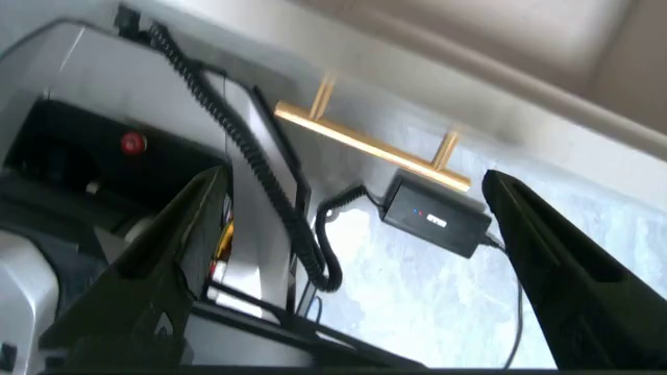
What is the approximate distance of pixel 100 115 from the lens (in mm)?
489

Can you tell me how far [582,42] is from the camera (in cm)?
30.2

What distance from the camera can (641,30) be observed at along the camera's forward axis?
260 mm

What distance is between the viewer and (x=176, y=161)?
19.88 inches

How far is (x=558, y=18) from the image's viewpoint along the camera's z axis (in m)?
0.304

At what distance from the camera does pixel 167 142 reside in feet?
1.623

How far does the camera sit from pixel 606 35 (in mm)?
293

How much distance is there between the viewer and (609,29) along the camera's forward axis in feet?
0.957
